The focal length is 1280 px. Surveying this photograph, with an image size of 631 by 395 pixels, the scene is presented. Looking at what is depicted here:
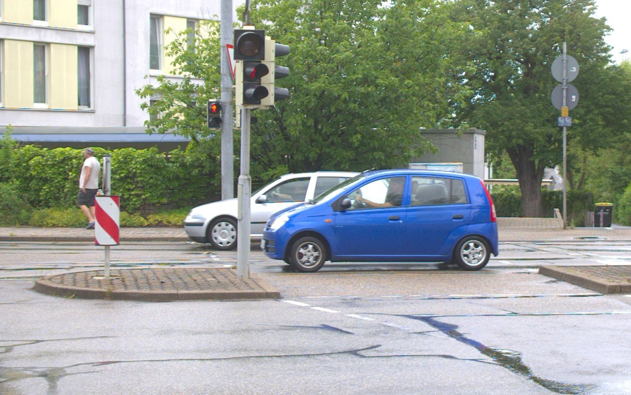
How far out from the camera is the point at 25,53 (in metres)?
41.9

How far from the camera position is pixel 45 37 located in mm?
42658

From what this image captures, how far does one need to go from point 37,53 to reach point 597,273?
28.9m

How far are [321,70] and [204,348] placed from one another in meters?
17.8

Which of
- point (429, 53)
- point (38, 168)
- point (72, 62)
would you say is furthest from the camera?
point (72, 62)

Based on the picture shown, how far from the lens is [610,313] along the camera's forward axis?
44.7ft

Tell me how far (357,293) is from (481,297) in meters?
1.48

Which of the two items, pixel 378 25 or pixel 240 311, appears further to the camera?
pixel 378 25

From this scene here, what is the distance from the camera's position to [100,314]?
1350 cm

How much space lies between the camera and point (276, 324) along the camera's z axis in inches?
508

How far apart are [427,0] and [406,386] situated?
68.0ft

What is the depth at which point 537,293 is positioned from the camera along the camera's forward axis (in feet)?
51.0

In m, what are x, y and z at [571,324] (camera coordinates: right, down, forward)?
(2.56, 1.26, 12.75)

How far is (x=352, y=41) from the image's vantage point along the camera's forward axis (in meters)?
28.2

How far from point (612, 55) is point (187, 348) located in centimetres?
4279

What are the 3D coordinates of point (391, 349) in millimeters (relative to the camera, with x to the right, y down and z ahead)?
(668, 1317, 11155)

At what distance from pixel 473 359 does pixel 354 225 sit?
746cm

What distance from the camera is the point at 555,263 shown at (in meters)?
19.7

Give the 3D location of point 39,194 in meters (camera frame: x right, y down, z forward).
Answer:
(-6.67, -0.08, 30.80)

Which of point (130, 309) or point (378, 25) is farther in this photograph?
point (378, 25)

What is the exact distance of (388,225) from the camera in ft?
59.2

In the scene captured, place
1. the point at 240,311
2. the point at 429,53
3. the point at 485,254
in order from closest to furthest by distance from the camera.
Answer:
1. the point at 240,311
2. the point at 485,254
3. the point at 429,53

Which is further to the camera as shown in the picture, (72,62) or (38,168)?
(72,62)
